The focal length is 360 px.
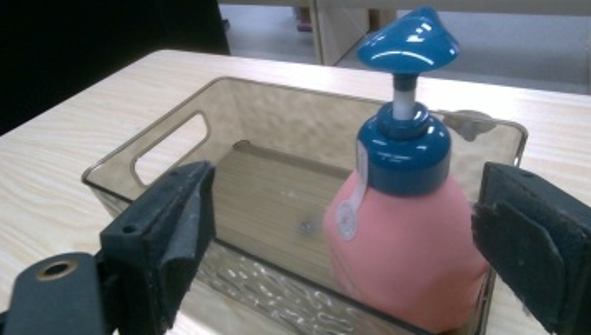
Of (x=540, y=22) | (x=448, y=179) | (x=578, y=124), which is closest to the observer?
(x=448, y=179)

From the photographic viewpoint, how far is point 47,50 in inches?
40.86

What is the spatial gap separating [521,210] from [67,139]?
50.8 cm

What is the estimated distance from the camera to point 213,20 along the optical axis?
1577 millimetres

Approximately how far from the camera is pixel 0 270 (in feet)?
1.016

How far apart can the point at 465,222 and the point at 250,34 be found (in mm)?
2551

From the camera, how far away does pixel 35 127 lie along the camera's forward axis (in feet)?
1.632

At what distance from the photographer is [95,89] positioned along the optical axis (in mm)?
565

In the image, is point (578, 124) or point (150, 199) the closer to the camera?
point (150, 199)

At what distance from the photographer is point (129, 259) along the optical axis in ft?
0.215

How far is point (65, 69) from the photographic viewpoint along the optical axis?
1099mm

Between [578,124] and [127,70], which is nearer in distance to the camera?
[578,124]

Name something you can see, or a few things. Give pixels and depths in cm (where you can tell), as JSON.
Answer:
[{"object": "clear brownish plastic bin", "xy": [165, 135]}, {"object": "pink pump bottle", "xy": [405, 249], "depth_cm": 14.4}]

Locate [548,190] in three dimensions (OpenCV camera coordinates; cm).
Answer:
(5.5, 0.5, 7.6)

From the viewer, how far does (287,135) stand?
1.137 ft

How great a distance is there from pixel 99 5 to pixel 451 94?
1171 mm

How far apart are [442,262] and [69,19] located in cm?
126.6

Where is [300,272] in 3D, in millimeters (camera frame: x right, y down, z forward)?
(4, 74, 257)
